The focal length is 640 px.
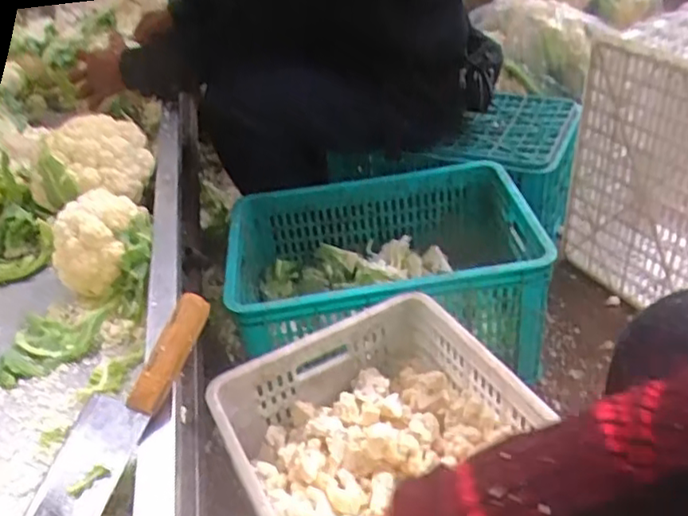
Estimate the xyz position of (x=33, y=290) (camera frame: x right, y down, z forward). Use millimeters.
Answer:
(-422, 44, 868)

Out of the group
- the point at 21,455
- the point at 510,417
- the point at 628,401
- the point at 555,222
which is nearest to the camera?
the point at 628,401

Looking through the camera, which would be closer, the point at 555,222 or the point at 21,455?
the point at 21,455

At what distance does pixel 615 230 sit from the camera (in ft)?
5.05

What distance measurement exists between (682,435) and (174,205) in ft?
2.36

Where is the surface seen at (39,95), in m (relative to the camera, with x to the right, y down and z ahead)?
(-0.682, -0.365, 1.427)

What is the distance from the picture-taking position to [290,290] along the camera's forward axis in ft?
4.23

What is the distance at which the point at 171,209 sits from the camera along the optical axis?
34.24 inches

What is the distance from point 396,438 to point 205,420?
259mm

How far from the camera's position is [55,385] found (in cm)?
71.8

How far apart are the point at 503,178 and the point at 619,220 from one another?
15.43 inches

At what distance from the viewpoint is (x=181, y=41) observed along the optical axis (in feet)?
3.99

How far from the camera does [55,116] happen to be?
1368 mm

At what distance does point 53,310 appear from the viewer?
2.704 ft

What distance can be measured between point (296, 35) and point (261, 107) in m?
0.19

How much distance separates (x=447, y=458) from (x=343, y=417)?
158 mm

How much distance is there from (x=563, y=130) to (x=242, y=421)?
0.90 meters

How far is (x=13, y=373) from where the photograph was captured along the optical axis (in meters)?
0.73

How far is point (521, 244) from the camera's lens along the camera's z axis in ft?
5.17

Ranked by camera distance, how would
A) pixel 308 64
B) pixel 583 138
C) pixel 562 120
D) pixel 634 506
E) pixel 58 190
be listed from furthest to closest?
1. pixel 562 120
2. pixel 583 138
3. pixel 308 64
4. pixel 58 190
5. pixel 634 506

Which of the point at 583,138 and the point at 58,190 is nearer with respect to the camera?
the point at 58,190

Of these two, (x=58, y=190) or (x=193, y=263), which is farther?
(x=193, y=263)

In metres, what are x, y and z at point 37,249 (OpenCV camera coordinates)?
(-0.445, -0.012, 0.926)
